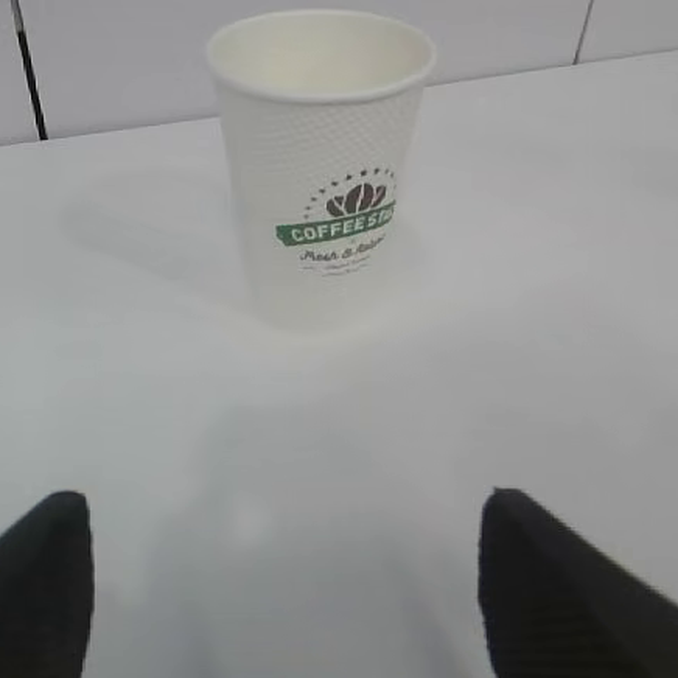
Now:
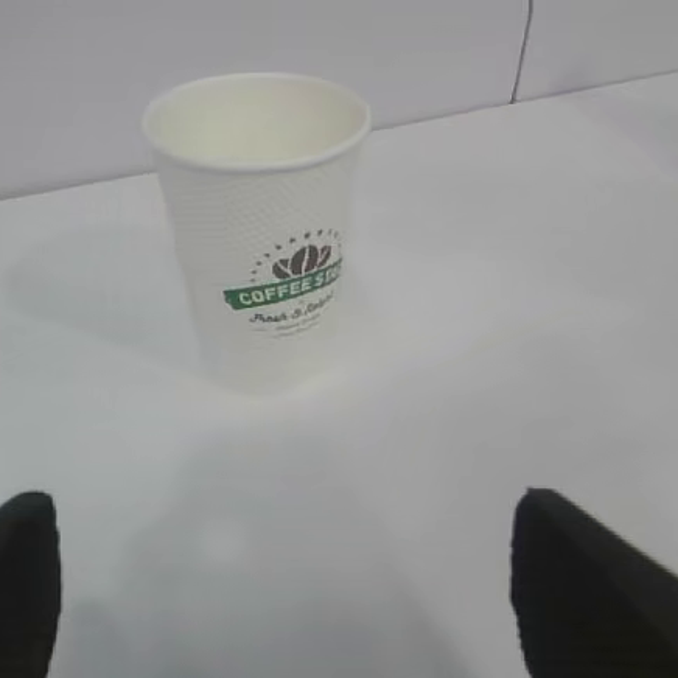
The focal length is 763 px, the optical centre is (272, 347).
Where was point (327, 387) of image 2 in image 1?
[372, 332]
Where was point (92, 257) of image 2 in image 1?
[145, 197]
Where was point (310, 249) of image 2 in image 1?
[365, 188]
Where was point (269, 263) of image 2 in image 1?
[324, 200]
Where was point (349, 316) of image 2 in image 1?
[397, 265]
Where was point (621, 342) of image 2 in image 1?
[673, 304]
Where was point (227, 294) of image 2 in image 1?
[280, 230]
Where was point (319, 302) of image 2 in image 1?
[370, 243]
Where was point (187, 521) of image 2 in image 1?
[230, 448]
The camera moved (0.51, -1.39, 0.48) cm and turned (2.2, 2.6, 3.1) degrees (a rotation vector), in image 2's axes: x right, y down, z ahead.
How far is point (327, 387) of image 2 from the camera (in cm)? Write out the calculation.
Same point in image 1: (372, 332)
Lens distortion: small
Without the rotation = (372, 332) rotated by (-2.2, -2.6, -3.1) degrees = (337, 357)
Parallax in y = 357 - 387 = -30 px
Pixels from centre = 357 - 347 = 10 px
Depth = (focal length * move down - pixels from centre * move ahead) / parallax = (763 * (-1.39) - 10 * 0.48) / (-30) = (-1060.57 - 4.8) / (-30) = -1065.37 / (-30) = 35.5 cm
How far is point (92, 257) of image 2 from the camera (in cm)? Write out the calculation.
Same point in image 1: (145, 197)
Lens distortion: small
Without the rotation = (145, 197) rotated by (-2.2, -2.6, -3.1) degrees = (103, 234)
Parallax in y = 234 - 257 = -23 px
Pixels from centre = 234 - 347 = -113 px
Depth = (focal length * move down - pixels from centre * move ahead) / parallax = (763 * (-1.39) - (-113) * 0.48) / (-23) = (-1060.57 - (-54.24)) / (-23) = -1006.33 / (-23) = 43.8 cm
